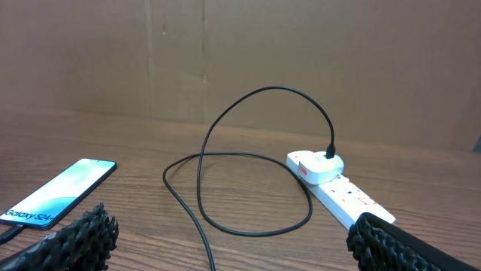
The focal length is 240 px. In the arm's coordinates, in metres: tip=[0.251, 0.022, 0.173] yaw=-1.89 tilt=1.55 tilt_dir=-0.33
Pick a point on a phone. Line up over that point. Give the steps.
Phone: pixel (37, 213)
Where the gripper would land: below the picture
Offset right in the picture ≈ -0.266 m
Offset up in the picture ≈ 0.180 m
Picture right, in the arm's axes = (cos(yaw), sin(yaw)) = (cos(-1.89), sin(-1.89)) = (-0.314, -0.949)
Picture up, in the arm's axes = (-sin(yaw), cos(yaw)) = (0.949, -0.314)
Move = offset right × picture right + offset up × picture up = -0.266 × (-0.314, -0.949) + 0.180 × (0.949, -0.314) = (0.254, 0.196) m
Goal = tip + move = (0.251, 0.022) + (0.254, 0.196) = (0.505, 0.218) m
Length of the move = √(0.254² + 0.196²) = 0.321 m
Already lined up (within 0.02 m)? 0.321 ≥ 0.02, so no
